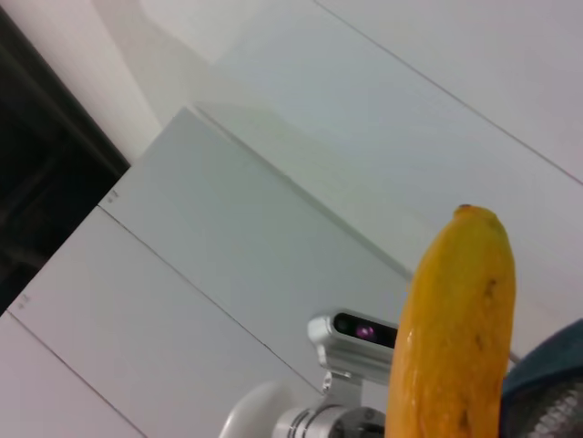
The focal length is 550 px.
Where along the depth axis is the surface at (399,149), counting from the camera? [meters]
0.823m.
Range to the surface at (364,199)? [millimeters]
1143mm.
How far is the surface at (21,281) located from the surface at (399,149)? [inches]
188.1in.
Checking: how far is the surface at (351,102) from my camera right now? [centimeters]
80.5cm.
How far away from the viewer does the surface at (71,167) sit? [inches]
182.9in.
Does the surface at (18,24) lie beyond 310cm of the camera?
No.
